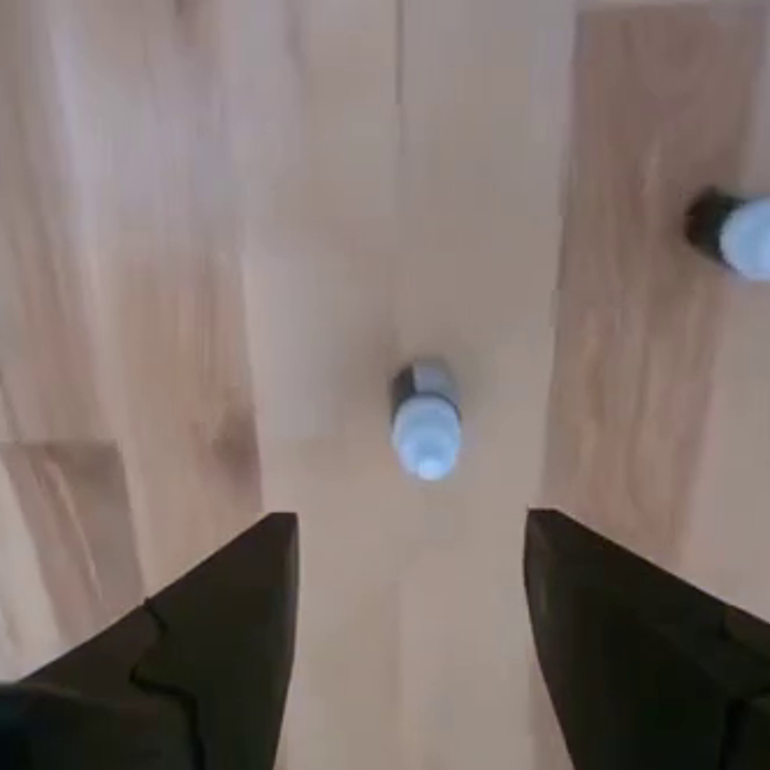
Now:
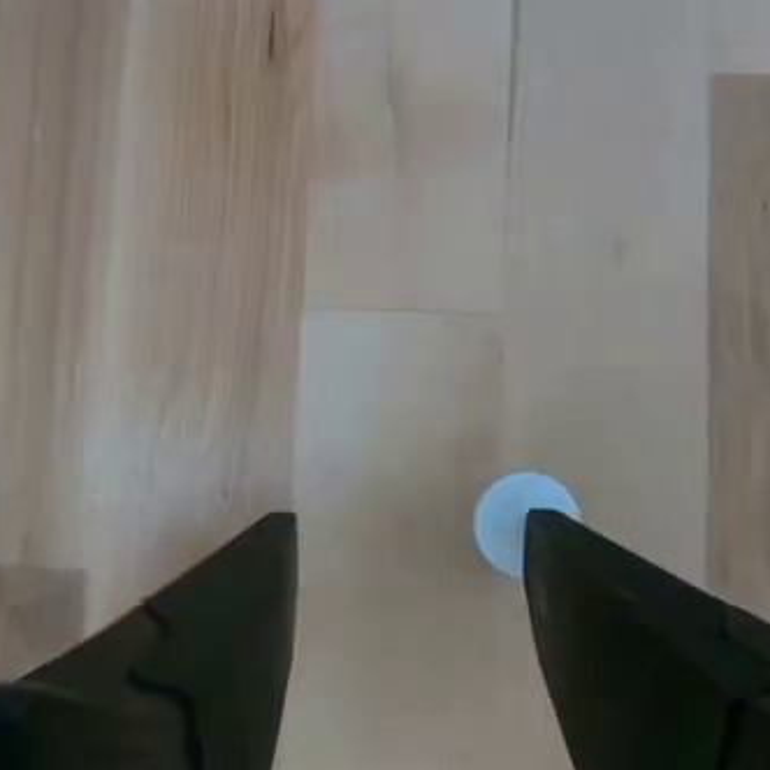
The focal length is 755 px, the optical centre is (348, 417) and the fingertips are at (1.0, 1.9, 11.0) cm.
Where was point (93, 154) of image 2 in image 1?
[43, 112]
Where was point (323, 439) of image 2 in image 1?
[270, 340]
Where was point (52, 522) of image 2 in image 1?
[86, 406]
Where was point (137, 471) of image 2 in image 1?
[137, 362]
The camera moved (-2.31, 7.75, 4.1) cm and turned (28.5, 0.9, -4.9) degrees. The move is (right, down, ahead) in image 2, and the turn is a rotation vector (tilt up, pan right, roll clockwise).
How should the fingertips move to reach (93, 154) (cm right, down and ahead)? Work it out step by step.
Match in image 1: (43, 112)
Lens distortion: small
With the camera's turn undone = (43, 112) rotated by (-28.5, -0.9, 4.9) degrees = (62, 479)
Parallax in y = 479 − 154 = 325 px
Pixels from centre = 479 − 417 = 62 px
Depth = (focal length × move down − pixels from centre × move ahead) / parallax = (755 × 7.75 − 62 × 4.1) / 325 = (5851.25 − 254.2) / 325 = 5597.05 / 325 = 17.2 cm
Right of the camera = (x − centre x) × depth / focal length = (93 − 348) × 17.2 / 755 = -5.8 cm
Down from the camera = (y − centre y) × depth / focal length = (154 − 417) × 17.2 / 755 = -6.0 cm
From the fingertips = (right, down, depth) − fingertips = (-5.8, -6.0, 17.2) − (1.0, 1.9, 11.0) = (-6.8, -7.9, 6.2) cm
Between the fingers? no
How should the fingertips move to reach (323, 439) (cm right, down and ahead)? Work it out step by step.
Match in image 1: (270, 340)
Lens distortion: small
With the camera's turn undone = (270, 340) rotated by (-28.5, -0.9, 4.9) degrees = (242, 724)
Parallax in y = 724 − 439 = 285 px
Pixels from centre = 724 − 417 = 307 px
Depth = (focal length × move down − pixels from centre × move ahead) / parallax = (755 × 7.75 − 307 × 4.1) / 285 = (5851.25 − 1258.7) / 285 = 4592.55 / 285 = 16.1 cm
Right of the camera = (x − centre x) × depth / focal length = (323 − 348) × 16.1 / 755 = -0.5 cm
Down from the camera = (y − centre y) × depth / focal length = (439 − 417) × 16.1 / 755 = 0.5 cm
From the fingertips = (right, down, depth) − fingertips = (-0.5, 0.5, 16.1) − (1.0, 1.9, 11.0) = (-1.5, -1.4, 5.1) cm
Between the fingers? no
